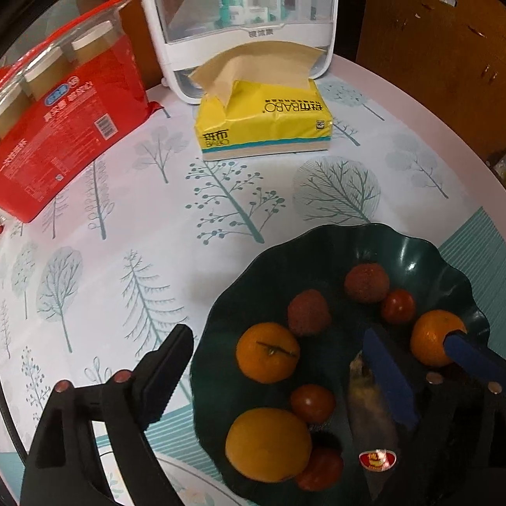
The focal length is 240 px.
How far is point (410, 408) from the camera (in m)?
0.063
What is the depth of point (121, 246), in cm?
20.0
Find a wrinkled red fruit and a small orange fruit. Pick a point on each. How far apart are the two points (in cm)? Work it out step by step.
Wrinkled red fruit: at (308, 310), depth ≈ 14.8 cm
Small orange fruit: at (267, 350), depth ≈ 13.2 cm
Difference in the image plane ≈ 3.3 cm
Depth difference = 14.8 - 13.2 = 1.6 cm
Straight-line distance = √(difference in the image plane² + depth difference²) = √(3.3² + 1.6²) = 3.7 cm
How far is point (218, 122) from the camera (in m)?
0.191
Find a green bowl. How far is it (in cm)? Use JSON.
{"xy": [317, 260], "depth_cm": 17.3}
